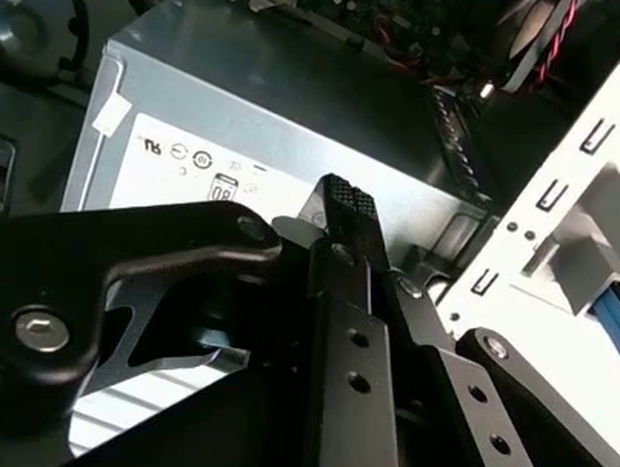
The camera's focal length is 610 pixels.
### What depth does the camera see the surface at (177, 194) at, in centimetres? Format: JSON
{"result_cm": 21.8}

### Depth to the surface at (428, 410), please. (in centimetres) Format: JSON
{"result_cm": 9.5}

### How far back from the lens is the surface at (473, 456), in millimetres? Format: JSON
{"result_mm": 79}

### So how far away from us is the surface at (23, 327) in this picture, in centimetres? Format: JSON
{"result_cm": 7.1}

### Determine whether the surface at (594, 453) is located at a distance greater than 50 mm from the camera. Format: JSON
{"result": true}

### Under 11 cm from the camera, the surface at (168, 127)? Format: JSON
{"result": false}

